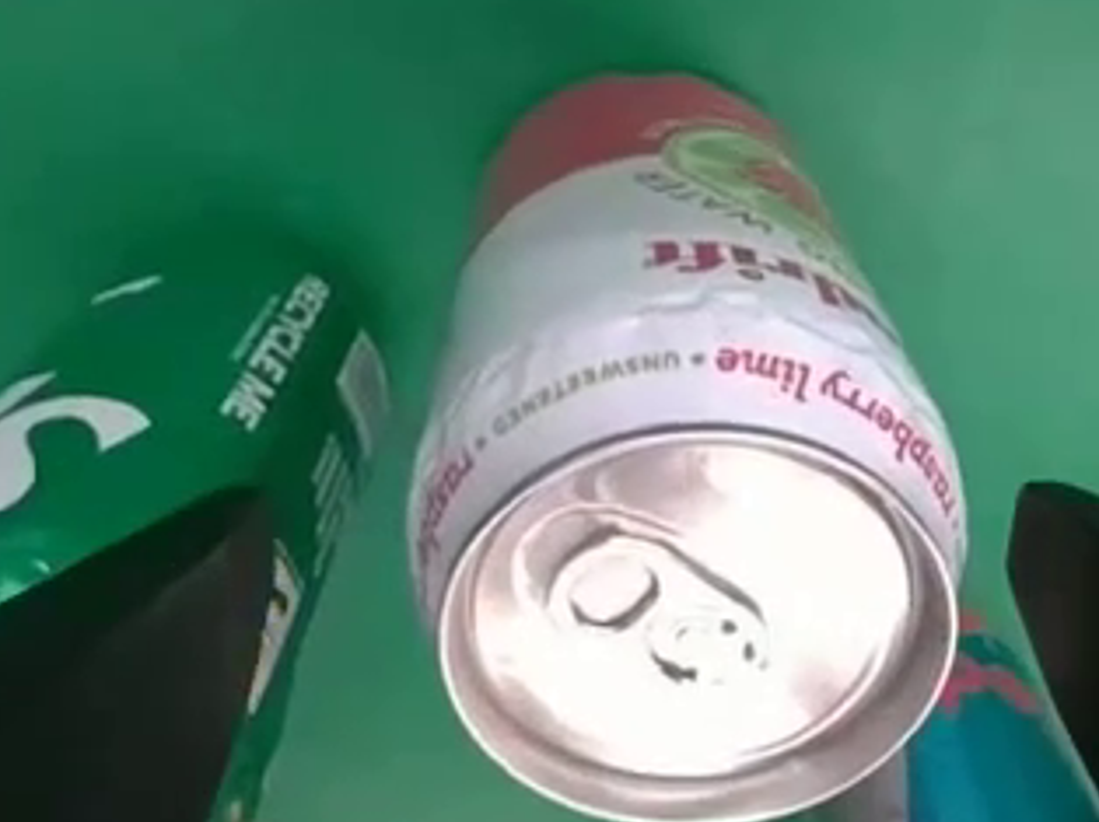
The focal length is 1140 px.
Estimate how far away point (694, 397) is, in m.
0.114
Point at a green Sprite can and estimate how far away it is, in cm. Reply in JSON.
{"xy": [204, 386], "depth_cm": 17.4}
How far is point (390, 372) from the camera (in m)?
0.245
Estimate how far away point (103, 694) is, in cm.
7.3
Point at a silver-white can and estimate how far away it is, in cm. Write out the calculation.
Position in the image: (687, 484)
Endpoints: (421, 452), (950, 452)
Size in pixels = 950 − 421 = 529 px
Real size ≈ 5.9 cm
Distance = focal length × real size / size in pixels = 1140 × 5.9 / 529 = 12.7 cm
